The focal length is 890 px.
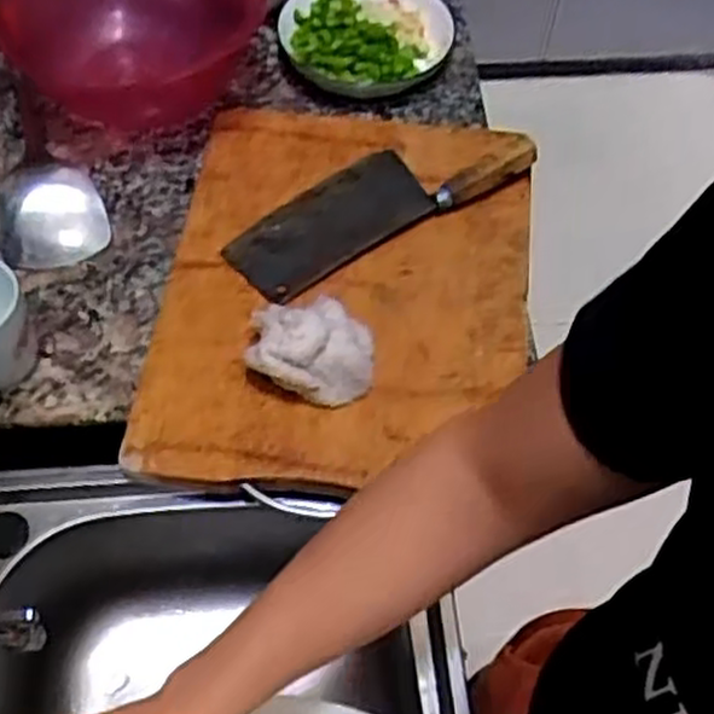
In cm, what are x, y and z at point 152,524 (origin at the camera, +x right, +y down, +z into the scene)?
(-16.0, 13.2, 68.3)

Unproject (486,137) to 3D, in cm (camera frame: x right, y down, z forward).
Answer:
(11.6, -19.7, 84.0)

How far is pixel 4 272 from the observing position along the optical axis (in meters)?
0.684

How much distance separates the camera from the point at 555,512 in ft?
1.368

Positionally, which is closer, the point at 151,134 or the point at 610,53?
the point at 151,134

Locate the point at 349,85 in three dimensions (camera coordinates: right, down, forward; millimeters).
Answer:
(-8, -256, 876)

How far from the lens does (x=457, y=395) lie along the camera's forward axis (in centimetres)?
67.9

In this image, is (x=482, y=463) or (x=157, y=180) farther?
(x=157, y=180)

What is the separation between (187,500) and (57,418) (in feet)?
0.405

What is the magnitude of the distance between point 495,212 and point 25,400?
1.386 feet

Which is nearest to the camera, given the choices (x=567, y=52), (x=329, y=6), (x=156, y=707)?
(x=156, y=707)

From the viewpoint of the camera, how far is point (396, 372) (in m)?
0.699

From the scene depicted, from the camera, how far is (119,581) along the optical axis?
73.2cm

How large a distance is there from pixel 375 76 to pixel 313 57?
62 mm

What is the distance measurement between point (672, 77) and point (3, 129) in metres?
1.671

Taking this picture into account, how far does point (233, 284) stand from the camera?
0.740m

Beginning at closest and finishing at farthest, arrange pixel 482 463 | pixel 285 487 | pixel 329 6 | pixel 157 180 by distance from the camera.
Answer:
1. pixel 482 463
2. pixel 285 487
3. pixel 157 180
4. pixel 329 6

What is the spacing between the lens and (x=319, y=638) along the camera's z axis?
435mm

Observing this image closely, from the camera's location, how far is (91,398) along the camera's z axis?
2.276 feet

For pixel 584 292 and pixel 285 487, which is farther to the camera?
pixel 584 292

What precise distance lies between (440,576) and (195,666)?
13.9 cm

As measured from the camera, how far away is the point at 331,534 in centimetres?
43.1

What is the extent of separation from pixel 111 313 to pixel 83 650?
0.935 feet
